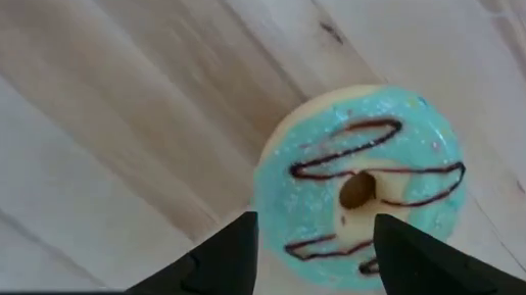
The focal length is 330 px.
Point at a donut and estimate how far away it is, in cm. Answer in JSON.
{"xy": [362, 159], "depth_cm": 11.6}
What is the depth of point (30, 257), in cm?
14.2
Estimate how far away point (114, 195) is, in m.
0.138
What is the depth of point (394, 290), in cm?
8.9
